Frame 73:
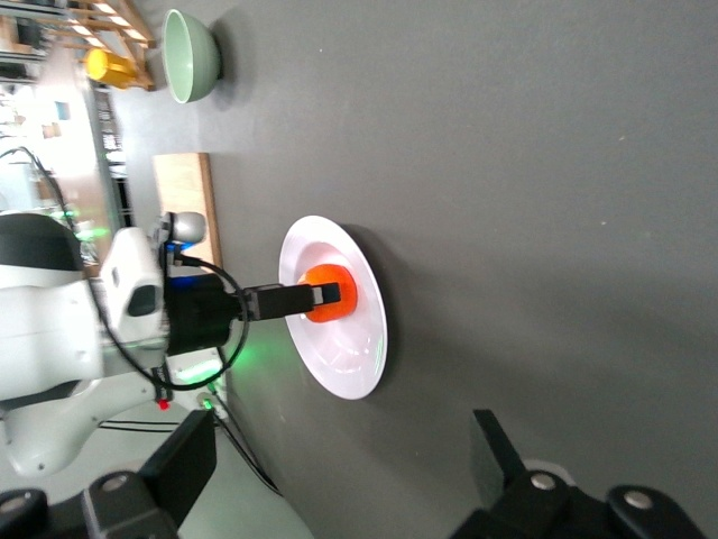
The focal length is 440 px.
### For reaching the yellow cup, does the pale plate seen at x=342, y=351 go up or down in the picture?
up

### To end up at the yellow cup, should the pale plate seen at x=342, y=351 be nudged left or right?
left

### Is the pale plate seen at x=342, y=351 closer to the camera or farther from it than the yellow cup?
closer

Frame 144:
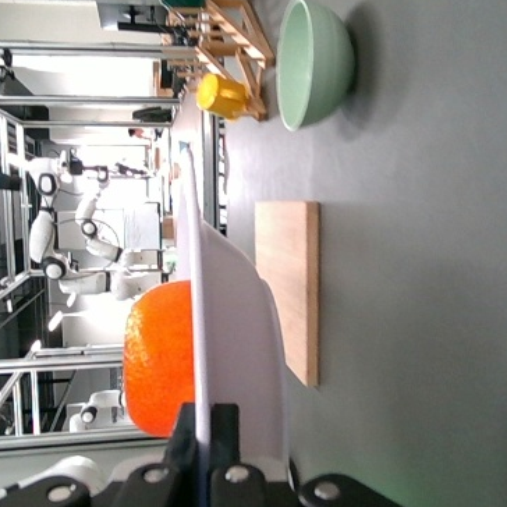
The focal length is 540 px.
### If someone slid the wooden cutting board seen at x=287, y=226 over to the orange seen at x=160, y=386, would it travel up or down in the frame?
down

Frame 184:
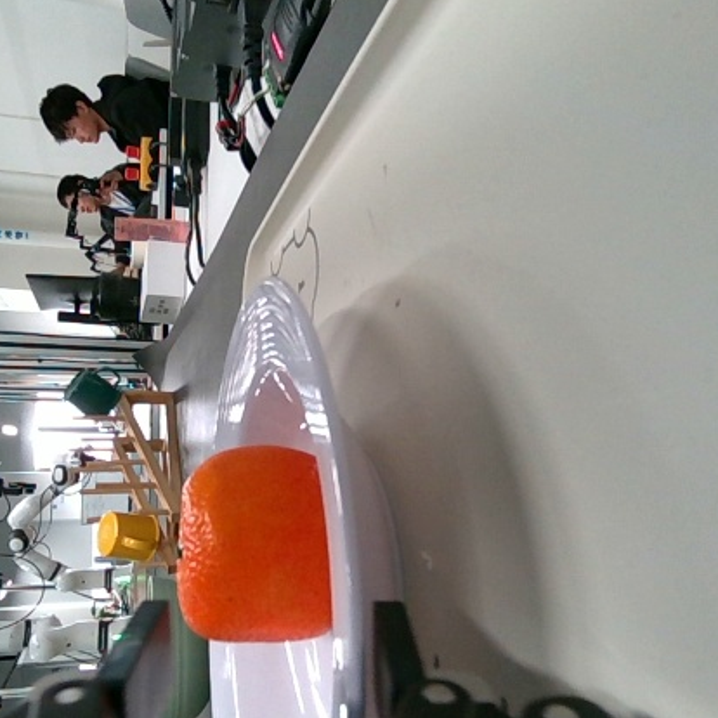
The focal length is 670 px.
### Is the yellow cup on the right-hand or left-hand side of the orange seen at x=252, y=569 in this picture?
left

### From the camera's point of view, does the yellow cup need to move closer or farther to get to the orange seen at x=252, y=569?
closer

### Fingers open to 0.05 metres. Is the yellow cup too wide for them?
Yes.

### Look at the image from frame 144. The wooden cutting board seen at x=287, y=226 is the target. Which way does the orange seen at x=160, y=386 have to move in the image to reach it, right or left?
right

